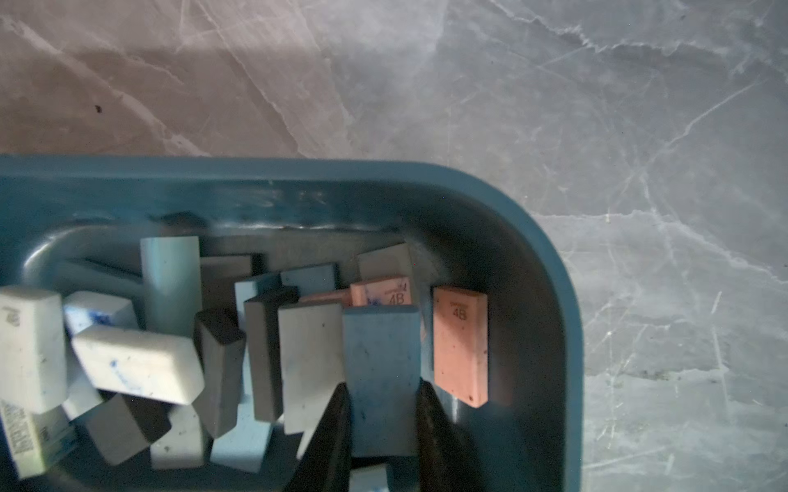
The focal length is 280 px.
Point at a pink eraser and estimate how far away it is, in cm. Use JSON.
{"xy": [458, 304], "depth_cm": 12.2}
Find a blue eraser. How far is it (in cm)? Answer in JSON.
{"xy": [381, 330], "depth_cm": 8.6}
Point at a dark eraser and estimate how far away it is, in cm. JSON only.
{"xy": [220, 342], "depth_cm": 10.6}
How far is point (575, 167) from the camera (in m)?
0.140
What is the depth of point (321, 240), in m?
0.134
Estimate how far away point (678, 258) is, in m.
0.142
